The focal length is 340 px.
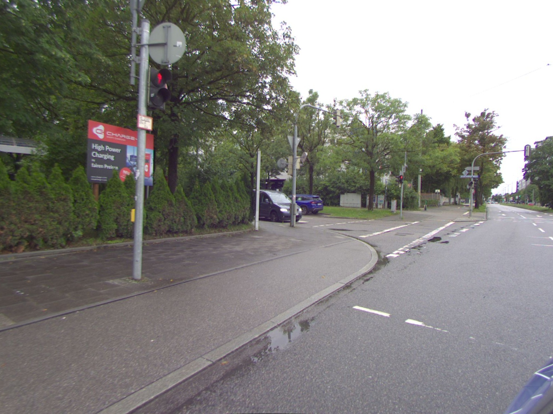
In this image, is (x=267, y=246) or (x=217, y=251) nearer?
(x=217, y=251)

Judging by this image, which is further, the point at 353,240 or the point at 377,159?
the point at 377,159

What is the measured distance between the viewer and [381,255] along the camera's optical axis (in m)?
8.79

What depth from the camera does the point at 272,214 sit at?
19.8 meters

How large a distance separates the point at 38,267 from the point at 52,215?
1.31m

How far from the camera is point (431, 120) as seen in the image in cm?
2677

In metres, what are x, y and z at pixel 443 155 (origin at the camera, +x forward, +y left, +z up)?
(28.78, -13.87, 4.18)

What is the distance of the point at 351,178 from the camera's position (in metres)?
42.0

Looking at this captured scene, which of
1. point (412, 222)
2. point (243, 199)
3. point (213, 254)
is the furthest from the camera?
point (412, 222)

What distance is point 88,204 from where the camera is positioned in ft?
22.6

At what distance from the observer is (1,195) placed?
5.58 metres

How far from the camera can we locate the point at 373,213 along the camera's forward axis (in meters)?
28.3

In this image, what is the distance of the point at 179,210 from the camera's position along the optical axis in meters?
8.94

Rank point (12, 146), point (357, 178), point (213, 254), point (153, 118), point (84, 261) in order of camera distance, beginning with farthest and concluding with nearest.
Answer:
1. point (357, 178)
2. point (12, 146)
3. point (213, 254)
4. point (84, 261)
5. point (153, 118)

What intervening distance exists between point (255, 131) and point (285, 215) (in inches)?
281

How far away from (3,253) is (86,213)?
1544 mm

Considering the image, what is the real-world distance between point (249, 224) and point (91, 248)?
636 centimetres

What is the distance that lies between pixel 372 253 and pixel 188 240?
4.80 m

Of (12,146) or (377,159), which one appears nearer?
(12,146)

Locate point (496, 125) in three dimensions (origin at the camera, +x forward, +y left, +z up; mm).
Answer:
(47066, -29836, 10647)

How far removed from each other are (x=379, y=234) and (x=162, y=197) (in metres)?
8.90

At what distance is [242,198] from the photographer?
11786 mm

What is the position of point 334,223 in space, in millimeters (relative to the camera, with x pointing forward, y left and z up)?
(19102, -3223, -876)
